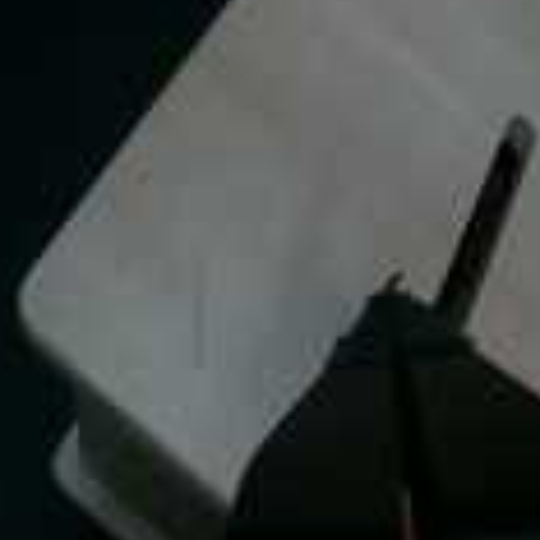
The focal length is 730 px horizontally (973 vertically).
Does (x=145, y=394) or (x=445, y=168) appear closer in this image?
(x=145, y=394)

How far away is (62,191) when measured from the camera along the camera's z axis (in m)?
0.264

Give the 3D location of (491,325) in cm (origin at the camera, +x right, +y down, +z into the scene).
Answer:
(5.0, 0.9, 15.9)

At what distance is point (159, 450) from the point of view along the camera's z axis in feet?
0.455

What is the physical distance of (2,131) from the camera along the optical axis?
10.47 inches

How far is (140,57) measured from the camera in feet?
0.945

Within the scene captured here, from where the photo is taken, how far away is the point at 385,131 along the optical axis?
6.62 inches

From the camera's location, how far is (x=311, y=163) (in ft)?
0.530

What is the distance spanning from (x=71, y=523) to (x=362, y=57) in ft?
0.452

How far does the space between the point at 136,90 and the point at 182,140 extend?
0.441 feet

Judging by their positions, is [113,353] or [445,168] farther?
[445,168]

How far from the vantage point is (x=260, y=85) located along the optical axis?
6.48 inches

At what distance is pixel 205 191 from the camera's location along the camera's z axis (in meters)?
0.154

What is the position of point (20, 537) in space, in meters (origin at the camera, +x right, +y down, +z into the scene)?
(-0.072, 0.059, 0.226)

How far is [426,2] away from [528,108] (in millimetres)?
34

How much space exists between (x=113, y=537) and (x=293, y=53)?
12.4cm

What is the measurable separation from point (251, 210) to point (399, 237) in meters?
0.033

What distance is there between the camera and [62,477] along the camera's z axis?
0.224 meters

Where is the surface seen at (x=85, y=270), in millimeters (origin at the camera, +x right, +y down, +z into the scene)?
(-35, 0, 144)

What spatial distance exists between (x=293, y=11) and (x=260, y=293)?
55mm
